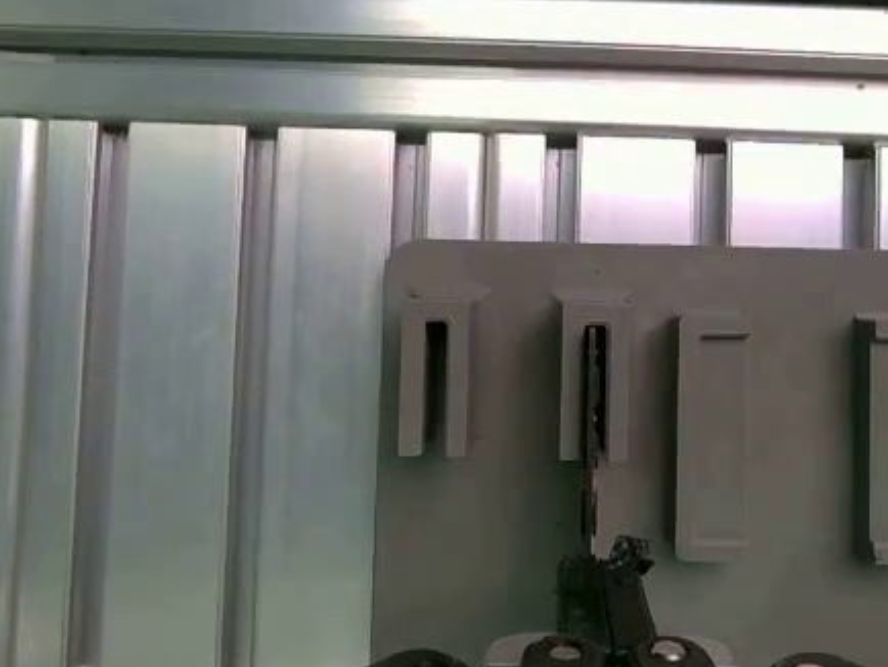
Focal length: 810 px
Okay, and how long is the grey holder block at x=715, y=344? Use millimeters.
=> That's around 58 mm.
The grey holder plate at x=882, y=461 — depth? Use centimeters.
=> Around 20 cm.
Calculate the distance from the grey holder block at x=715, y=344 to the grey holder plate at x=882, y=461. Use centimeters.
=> Looks like 5 cm.
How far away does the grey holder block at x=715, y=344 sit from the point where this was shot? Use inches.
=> That's 8 in.
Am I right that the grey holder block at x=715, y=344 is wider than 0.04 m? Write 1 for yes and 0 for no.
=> 0
